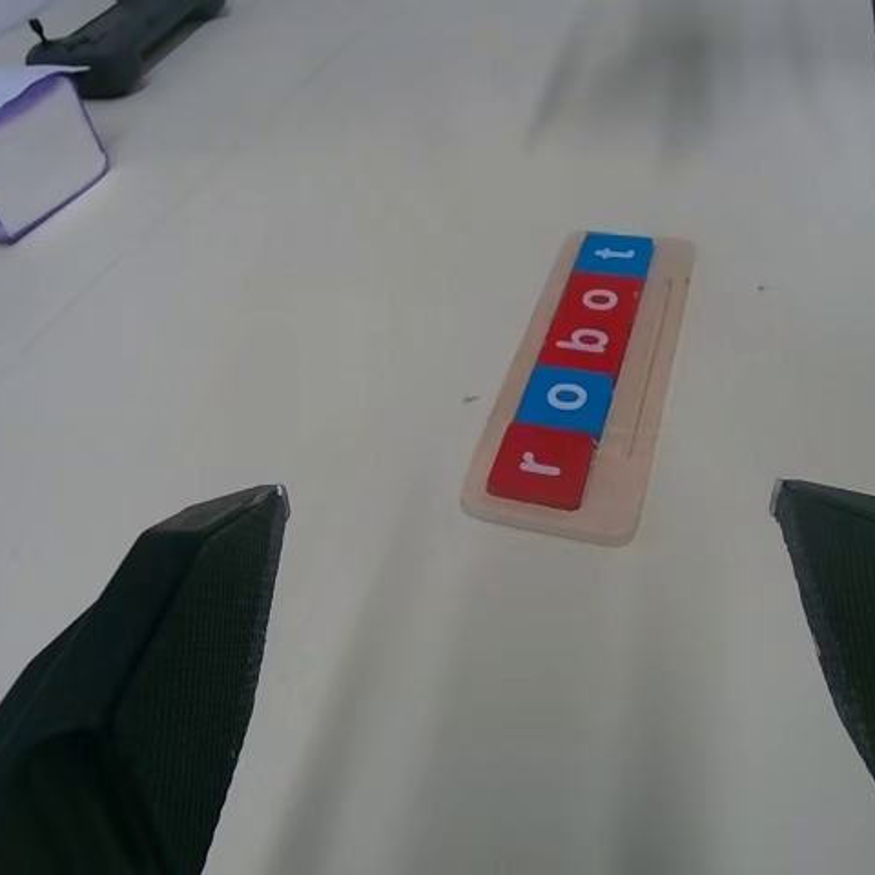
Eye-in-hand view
Query: How wide is the blue block at pixel <567, 400> from the gripper's point of view?
Result: 1.2 inches
Query: Camera-to-blue block at pixel <567, 400> range?
Result: 10.1 inches
